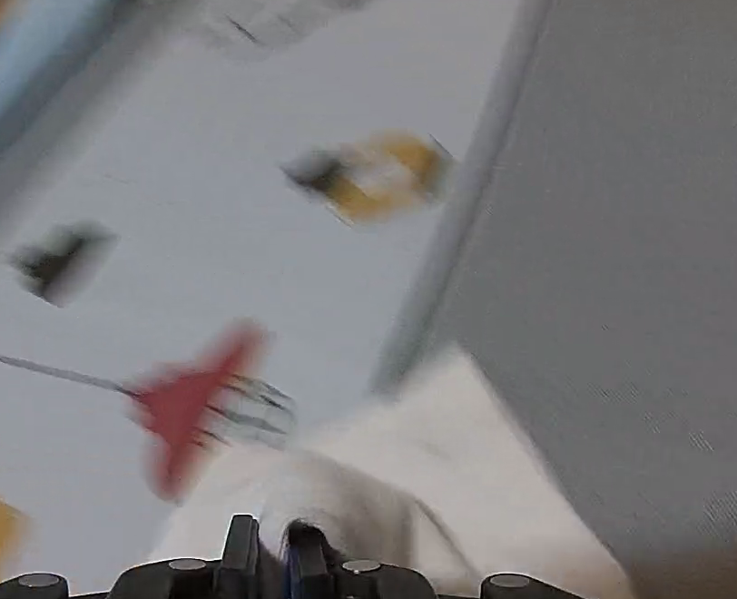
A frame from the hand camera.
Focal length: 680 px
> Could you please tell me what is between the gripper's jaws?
A fold of white cloth is between the gripper's jaws.
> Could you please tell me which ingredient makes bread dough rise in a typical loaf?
Yeast
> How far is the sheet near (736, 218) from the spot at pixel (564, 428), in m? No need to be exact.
0.13
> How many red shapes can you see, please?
One red shape
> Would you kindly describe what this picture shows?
A black gripper holds a fold of white cloth near a pale surface with blurry red, yellow and dark shapes, with a plain grey area on the right.
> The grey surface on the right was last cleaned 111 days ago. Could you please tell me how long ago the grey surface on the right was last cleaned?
111 days ago
